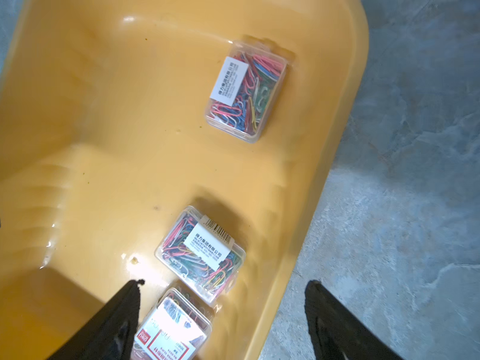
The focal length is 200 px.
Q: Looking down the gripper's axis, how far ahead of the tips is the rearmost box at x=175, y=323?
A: Along the tool axis, the rearmost box at x=175, y=323 sits beyond the tool tip by 4.7 centimeters.
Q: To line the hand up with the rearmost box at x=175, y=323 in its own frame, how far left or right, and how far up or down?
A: Aligning the claw with the rearmost box at x=175, y=323 in the gripper's frame takes 4.1 centimeters to the left and 10.7 centimeters down.
